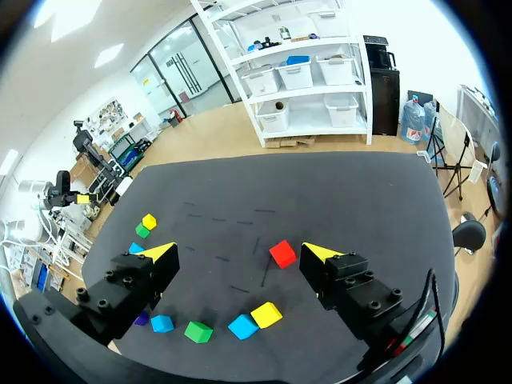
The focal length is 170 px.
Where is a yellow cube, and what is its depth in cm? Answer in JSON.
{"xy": [266, 315], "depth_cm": 17.8}
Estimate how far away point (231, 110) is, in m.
3.027
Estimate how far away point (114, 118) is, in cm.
295.1
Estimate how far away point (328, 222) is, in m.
0.267
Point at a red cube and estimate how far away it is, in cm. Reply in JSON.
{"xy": [283, 254], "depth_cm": 23.4}
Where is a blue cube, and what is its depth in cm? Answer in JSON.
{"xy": [244, 326], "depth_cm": 17.5}
